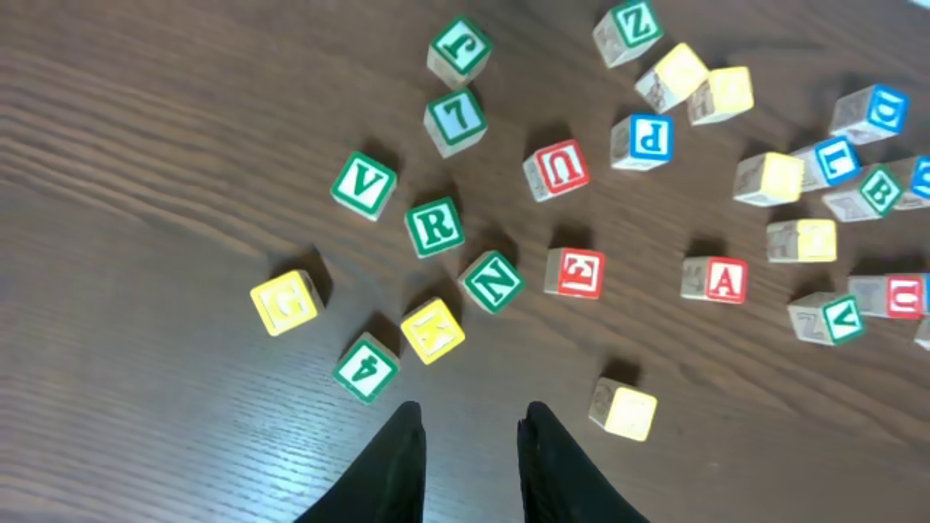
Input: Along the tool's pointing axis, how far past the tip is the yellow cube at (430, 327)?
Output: 17.2 cm
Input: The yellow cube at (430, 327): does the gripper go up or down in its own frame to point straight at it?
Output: down
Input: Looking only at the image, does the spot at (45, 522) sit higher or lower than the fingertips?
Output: lower
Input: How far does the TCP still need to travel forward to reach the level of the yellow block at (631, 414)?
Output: 16.2 cm
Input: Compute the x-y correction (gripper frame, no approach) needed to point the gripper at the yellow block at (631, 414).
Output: 10.7 cm to the right and 15.3 cm down
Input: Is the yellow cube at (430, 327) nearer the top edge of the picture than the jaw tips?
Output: yes
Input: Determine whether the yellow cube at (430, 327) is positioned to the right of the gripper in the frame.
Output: no
